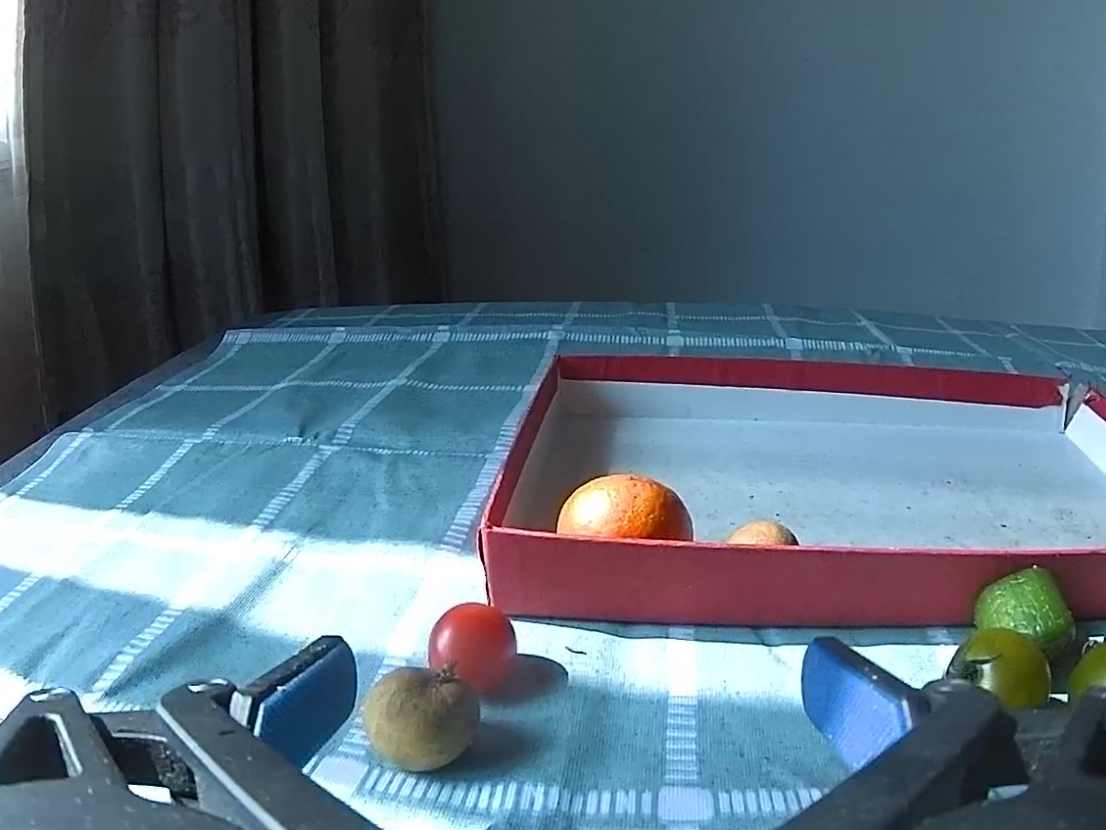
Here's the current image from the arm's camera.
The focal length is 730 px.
**Question:** If the camera image were flipped horizontally, on which side of the small brown round fruit @ column 421, row 717 would the orange @ column 617, row 505 appear, right or left?
**Answer:** left

**Question:** In 'from the camera, the green tomato @ column 998, row 659 is on the ___ of the small brown round fruit @ column 421, row 717', which option is incorrect, right or left?
**Answer:** left

**Question:** To bring the green tomato @ column 998, row 659 horizontally closer to the orange @ column 617, row 505, is moving it rightward in the image the wrong way?
**Answer:** yes

